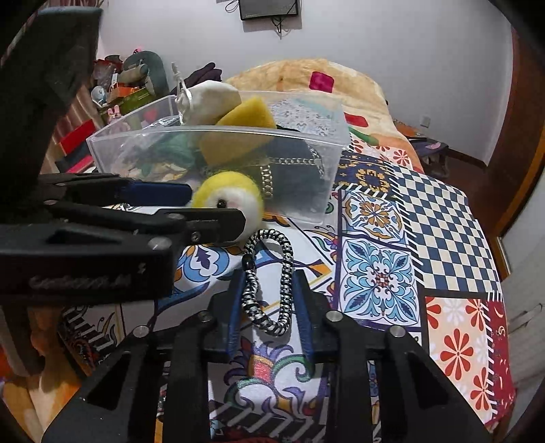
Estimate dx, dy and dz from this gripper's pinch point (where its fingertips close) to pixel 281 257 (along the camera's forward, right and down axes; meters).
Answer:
(0.014, 0.009, -0.015)

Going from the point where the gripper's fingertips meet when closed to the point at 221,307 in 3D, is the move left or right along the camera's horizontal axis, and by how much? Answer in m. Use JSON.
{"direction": "left", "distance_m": 0.021}

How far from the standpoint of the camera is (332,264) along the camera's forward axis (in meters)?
0.139

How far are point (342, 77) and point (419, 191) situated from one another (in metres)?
0.653

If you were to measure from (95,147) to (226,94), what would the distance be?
15.6 cm

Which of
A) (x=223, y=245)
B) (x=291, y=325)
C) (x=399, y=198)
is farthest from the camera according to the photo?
(x=399, y=198)

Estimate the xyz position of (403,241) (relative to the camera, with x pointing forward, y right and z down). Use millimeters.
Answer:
(153, 117, 13)

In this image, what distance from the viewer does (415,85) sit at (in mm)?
1007

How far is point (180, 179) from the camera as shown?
0.555 ft

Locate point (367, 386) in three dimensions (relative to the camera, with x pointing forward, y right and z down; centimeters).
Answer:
(4.2, 2.9, 4.6)

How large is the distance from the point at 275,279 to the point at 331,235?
0.057 meters

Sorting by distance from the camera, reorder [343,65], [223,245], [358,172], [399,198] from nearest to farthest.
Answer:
[223,245] < [399,198] < [358,172] < [343,65]

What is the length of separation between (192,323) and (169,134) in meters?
0.131

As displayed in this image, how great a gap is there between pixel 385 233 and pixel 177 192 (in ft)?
0.561

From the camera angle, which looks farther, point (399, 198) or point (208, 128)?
point (399, 198)

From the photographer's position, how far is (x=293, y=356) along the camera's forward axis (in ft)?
0.315

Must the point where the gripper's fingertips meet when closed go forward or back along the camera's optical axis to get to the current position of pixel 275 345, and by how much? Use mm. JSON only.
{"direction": "back", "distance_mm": 28}

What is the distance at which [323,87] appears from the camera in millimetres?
603

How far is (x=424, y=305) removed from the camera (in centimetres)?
11.3

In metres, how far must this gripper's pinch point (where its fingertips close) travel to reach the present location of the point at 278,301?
0.013

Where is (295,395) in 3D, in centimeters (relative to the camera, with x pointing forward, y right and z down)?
(8.0, 1.4, 8.5)

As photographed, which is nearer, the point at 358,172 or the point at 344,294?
the point at 344,294

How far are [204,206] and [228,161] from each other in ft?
0.123

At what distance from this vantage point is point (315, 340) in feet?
0.229

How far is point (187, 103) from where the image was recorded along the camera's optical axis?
131 millimetres

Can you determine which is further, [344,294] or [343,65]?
[343,65]

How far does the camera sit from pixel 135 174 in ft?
0.591
